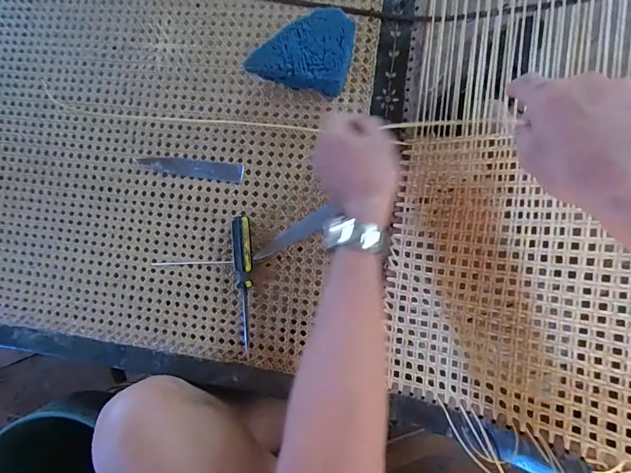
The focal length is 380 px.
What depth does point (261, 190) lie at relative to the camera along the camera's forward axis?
0.47m

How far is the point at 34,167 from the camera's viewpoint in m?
0.51

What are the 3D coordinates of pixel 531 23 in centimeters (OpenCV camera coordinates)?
(22.5, -22.2, 39.3)

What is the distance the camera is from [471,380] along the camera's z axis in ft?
1.31

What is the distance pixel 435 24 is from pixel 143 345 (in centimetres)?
53.3

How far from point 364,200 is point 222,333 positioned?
252 mm

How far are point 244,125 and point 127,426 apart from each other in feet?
1.20

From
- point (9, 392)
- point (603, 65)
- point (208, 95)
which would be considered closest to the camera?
point (603, 65)

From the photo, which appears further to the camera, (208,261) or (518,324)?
(208,261)

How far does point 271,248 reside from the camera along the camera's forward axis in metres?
0.47

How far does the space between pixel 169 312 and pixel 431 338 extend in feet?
1.06

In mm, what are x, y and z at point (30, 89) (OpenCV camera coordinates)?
(-394, -203, 520)

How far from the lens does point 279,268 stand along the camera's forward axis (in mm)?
464

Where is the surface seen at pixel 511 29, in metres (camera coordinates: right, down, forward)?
(0.210, -0.222, 0.404)

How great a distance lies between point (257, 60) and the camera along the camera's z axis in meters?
0.43

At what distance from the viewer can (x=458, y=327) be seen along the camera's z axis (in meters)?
0.41

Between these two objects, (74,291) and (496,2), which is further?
(74,291)

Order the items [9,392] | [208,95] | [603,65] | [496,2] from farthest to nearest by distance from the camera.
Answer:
[9,392] → [208,95] → [496,2] → [603,65]

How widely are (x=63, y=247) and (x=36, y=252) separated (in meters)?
0.04

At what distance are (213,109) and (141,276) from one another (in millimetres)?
236

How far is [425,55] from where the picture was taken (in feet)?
1.48

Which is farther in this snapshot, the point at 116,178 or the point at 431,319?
the point at 116,178

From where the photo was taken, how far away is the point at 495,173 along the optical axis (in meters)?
0.39
